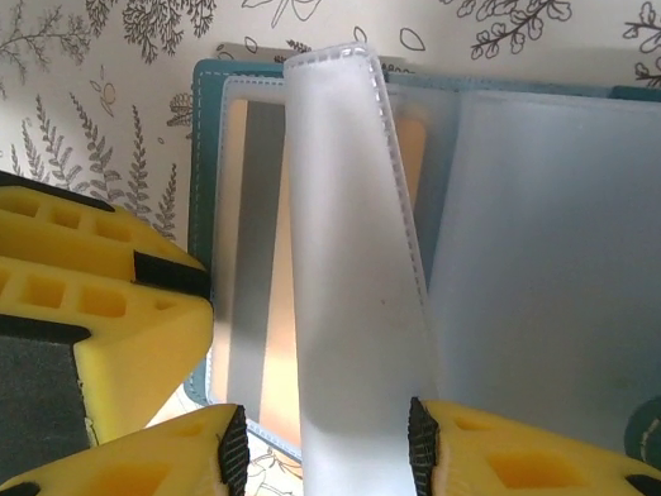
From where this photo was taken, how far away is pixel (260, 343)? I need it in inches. About 5.8in.
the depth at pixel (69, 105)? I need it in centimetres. Looks like 19.1cm.
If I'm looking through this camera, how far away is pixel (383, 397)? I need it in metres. Estimated at 0.103m.
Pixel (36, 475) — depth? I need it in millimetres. Roughly 65mm from the viewpoint.
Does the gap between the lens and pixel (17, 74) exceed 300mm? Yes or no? no
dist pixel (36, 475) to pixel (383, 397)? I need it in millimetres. Around 63mm.
